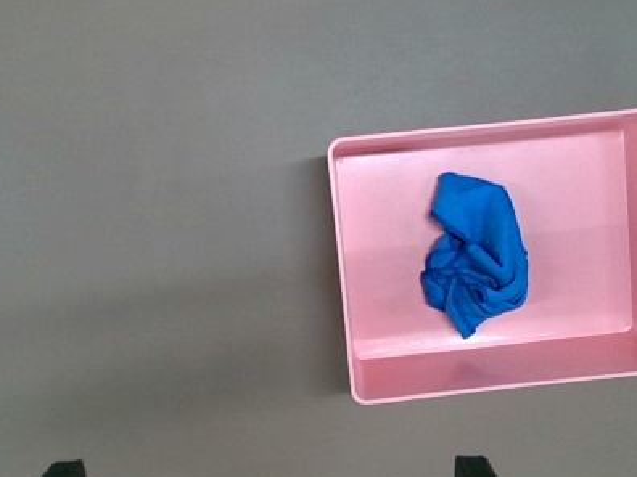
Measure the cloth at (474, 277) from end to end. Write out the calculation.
Actual size ≈ 15.9 cm
Opposite edges: (466, 338), (489, 182)
Apparent size = √((489 − 466)² + (338 − 182)²) = 158 px
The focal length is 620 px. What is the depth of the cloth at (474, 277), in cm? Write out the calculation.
Depth = focal length × actual size / apparent size = 620 × 15.9 / 158 = 62.4 cm
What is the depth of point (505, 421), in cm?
66.5
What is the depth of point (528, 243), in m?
0.644
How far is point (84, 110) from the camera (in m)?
0.625
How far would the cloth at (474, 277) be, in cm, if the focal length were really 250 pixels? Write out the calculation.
Depth = focal length × actual size / apparent size = 250 × 15.9 / 158 = 25.2 cm
